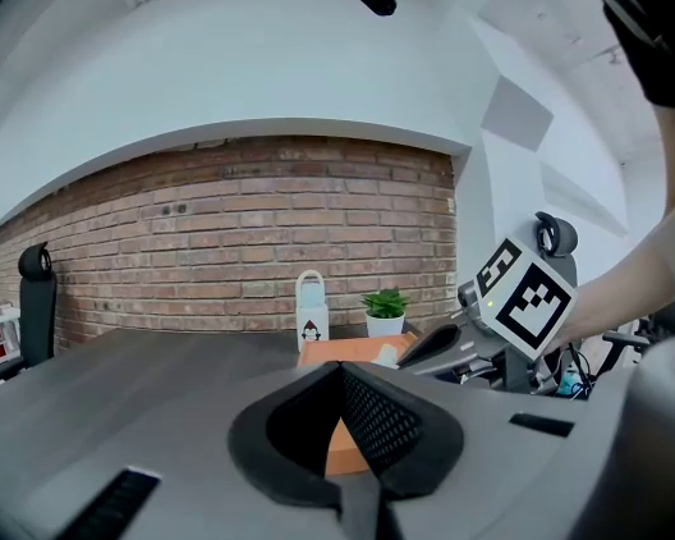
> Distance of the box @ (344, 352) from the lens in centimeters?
About 37.0 centimeters.
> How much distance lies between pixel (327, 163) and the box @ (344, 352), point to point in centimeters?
About 62.0 centimeters.
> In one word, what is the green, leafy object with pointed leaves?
Plant
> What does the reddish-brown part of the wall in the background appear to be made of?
Brick
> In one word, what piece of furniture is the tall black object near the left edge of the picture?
Chair
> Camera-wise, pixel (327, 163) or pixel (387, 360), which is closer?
Pixel (387, 360).
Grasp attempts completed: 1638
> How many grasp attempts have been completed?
A total of 1638 grasp attempts have been completed.
